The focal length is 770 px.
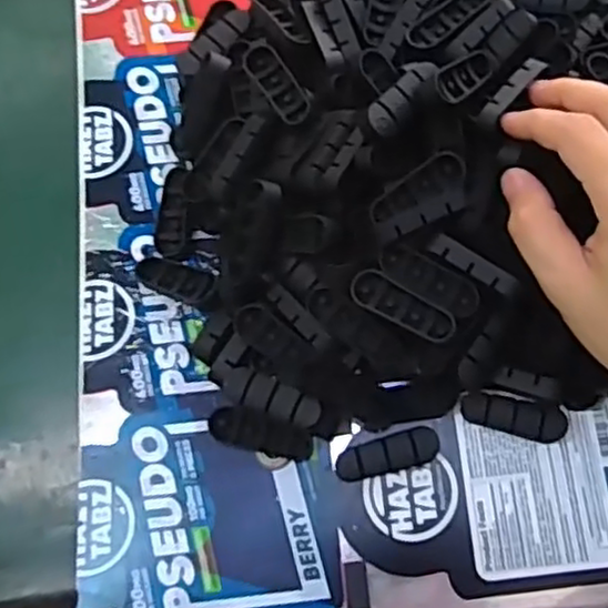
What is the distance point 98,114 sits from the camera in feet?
1.369

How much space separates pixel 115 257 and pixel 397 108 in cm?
16.2

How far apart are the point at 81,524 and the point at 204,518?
0.055 meters

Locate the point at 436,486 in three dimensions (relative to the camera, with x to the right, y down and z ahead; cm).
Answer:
(6.2, 8.4, 35.8)

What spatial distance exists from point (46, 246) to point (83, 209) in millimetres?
27

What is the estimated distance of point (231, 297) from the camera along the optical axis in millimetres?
357

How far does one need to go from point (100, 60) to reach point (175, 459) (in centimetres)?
21.9

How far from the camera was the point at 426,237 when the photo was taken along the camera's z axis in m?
0.342

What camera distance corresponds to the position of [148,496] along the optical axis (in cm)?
36.5

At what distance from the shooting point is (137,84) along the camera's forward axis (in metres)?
0.418

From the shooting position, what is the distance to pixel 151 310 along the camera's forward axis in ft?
1.282

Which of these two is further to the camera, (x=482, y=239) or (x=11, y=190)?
(x=11, y=190)

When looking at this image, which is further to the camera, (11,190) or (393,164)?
(11,190)

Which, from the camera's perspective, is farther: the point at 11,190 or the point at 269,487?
the point at 11,190

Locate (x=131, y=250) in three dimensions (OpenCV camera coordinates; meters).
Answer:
(-0.086, -0.028, 0.397)

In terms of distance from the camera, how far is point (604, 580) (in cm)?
34.5

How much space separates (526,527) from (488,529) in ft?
0.057

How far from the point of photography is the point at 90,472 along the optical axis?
0.372m

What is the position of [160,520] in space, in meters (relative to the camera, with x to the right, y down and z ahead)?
(-0.064, 0.097, 0.362)

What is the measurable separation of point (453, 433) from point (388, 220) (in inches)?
4.20

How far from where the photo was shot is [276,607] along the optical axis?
350 millimetres
